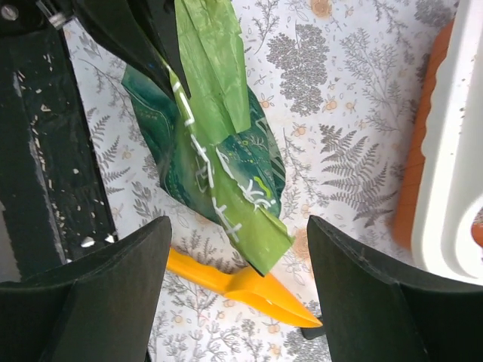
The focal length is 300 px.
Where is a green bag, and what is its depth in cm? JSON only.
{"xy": [205, 148], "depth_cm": 21.7}
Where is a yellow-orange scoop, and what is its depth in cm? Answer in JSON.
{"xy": [264, 293], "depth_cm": 33.2}
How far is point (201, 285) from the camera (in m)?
0.351
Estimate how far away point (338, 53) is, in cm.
41.9
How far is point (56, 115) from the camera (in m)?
0.376
